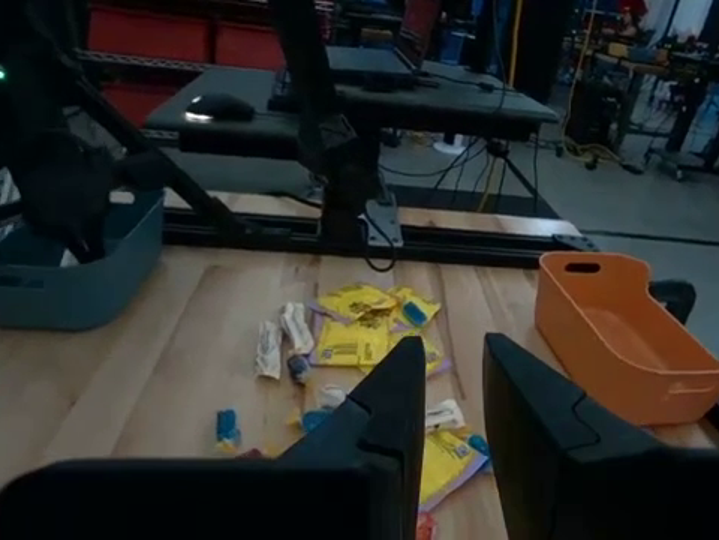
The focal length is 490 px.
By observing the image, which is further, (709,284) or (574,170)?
(574,170)

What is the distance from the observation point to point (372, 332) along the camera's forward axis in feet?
1.648

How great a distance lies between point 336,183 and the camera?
600mm

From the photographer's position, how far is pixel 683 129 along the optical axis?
4.180 metres

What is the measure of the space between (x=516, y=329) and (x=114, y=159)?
0.445 m

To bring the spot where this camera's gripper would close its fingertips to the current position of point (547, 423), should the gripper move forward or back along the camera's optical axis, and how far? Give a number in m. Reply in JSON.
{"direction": "back", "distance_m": 0.044}

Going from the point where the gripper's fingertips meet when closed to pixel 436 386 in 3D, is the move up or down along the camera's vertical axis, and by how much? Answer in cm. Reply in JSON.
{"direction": "down", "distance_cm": 9.1}

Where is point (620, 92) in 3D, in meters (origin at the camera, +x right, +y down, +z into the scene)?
(2.410, -1.638, 4.302)

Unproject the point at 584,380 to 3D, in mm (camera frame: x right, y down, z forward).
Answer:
(215, 105, 447)

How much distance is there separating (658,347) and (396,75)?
2.320 ft

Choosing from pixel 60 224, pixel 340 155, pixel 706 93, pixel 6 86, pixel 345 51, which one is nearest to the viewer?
pixel 6 86

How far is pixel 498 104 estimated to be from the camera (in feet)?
3.111

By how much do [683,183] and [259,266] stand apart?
449.6 cm

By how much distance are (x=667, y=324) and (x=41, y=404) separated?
0.596 meters

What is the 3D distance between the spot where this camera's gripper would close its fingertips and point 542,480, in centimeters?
4.4

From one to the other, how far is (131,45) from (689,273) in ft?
10.159

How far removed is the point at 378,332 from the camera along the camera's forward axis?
1.656 ft

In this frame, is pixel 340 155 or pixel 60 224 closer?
pixel 60 224

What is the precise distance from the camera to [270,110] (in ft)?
3.338

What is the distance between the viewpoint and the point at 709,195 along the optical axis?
12.291 feet

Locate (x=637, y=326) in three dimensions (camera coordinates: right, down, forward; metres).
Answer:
(0.323, 0.065, 0.540)

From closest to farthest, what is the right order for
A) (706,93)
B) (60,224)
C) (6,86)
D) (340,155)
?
(6,86) → (60,224) → (340,155) → (706,93)

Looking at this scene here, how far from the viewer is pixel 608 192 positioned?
3607 mm

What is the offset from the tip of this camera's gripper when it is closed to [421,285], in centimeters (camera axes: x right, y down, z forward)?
(6.1, 0.1, 50.4)

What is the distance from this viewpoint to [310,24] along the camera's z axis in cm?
50.4

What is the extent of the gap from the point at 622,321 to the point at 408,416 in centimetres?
57.8

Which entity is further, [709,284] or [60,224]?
[709,284]
